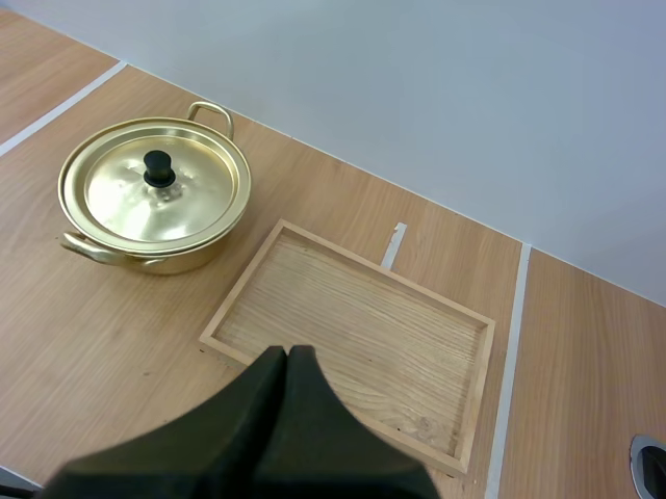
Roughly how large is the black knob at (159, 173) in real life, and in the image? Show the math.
Actual span ≈ 3.4 cm
Endpoints: (159, 150), (159, 187)
Span in the image = 187 − 150 = 37 px
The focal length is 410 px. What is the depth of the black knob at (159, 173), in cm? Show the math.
Depth = focal length × actual span / span in the image = 410 × 3.4 / 37 = 37.7 cm
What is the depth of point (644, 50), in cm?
32.0
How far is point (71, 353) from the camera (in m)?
0.350
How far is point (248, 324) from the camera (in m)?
0.389
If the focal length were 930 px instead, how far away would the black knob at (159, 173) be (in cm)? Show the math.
Depth = focal length × actual span / span in the image = 930 × 3.4 / 37 = 85.5 cm
